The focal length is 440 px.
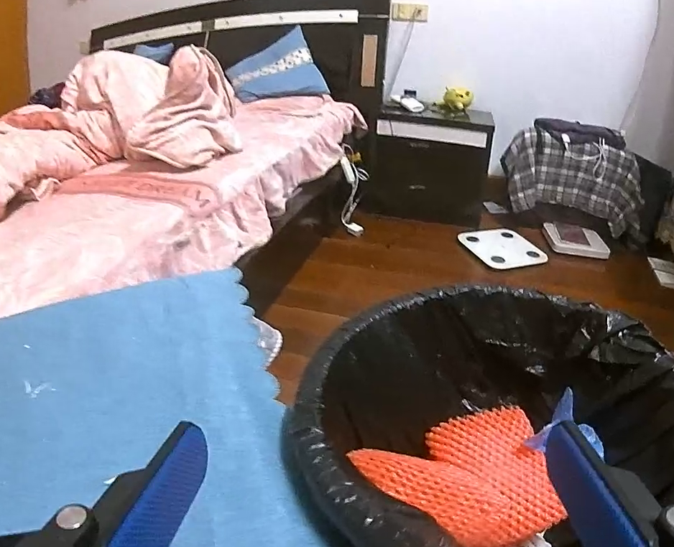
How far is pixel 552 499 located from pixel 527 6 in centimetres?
210.7

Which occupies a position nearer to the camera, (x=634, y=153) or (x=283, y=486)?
(x=283, y=486)

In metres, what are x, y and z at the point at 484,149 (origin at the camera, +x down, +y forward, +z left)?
(-0.515, 1.689, -0.590)

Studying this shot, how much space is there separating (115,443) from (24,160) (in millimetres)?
954

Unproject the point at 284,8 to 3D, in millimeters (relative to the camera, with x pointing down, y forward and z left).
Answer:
(-1351, 1958, 294)

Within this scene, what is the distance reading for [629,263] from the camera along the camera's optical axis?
162.4 cm

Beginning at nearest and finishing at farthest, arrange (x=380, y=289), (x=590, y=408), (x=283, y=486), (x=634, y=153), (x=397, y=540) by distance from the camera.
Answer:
1. (x=397, y=540)
2. (x=283, y=486)
3. (x=590, y=408)
4. (x=380, y=289)
5. (x=634, y=153)

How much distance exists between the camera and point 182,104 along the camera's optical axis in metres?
1.052

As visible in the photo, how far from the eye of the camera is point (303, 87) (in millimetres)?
1855

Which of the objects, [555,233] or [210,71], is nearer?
[210,71]

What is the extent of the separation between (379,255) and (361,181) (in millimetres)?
423

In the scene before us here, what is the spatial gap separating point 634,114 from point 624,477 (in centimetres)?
225.9

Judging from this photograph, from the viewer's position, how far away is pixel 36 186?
3.137 feet

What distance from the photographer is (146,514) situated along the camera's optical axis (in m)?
0.078

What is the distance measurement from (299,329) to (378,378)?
87.9 centimetres

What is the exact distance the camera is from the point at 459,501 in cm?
28.7

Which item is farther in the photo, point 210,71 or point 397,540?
point 210,71

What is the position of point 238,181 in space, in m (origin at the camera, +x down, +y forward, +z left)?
(-0.235, 1.098, 0.251)

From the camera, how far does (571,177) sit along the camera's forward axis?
1.715 metres

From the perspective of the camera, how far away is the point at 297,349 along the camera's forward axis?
1183 mm

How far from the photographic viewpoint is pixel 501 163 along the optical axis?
77.63 inches

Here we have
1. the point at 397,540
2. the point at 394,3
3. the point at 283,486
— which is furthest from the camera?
the point at 394,3

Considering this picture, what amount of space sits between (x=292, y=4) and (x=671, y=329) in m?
2.213
